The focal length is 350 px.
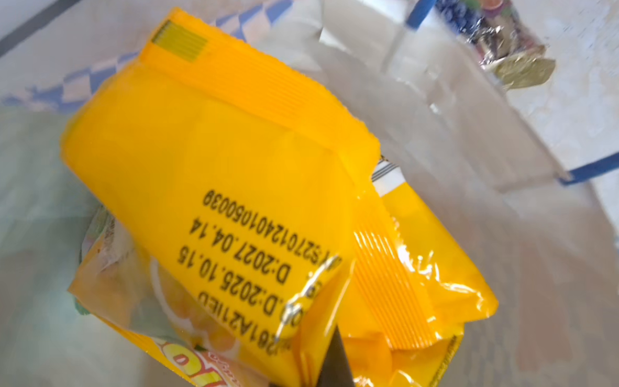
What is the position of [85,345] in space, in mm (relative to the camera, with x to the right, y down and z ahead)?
(-151, 93, 251)

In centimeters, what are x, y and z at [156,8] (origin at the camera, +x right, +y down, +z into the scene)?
(-19.3, -21.9, 41.4)

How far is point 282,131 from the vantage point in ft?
0.262

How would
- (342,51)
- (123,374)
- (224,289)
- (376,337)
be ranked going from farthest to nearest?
1. (123,374)
2. (342,51)
3. (376,337)
4. (224,289)

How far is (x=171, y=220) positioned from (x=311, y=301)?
3.3 centimetres

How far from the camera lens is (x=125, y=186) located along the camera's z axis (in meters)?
0.075

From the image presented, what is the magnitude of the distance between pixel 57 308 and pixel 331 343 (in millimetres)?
223

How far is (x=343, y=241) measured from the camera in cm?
7.7

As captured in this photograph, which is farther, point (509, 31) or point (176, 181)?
point (509, 31)

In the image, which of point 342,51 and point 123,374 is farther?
point 123,374

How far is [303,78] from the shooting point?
0.084m

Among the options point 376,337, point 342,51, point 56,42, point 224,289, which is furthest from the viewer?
point 56,42

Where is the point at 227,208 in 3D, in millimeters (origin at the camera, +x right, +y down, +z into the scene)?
(-17, 2, 74)

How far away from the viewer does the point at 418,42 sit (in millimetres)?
142

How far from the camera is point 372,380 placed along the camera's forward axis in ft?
0.359

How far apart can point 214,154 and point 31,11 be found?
0.538m

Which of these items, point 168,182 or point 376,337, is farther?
point 376,337

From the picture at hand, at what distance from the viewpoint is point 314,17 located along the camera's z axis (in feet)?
0.486

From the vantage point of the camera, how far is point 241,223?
0.074 metres

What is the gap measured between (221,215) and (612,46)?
532 mm

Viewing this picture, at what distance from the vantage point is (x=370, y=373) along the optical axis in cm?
11.0

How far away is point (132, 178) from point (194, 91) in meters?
0.023

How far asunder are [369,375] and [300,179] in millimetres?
63
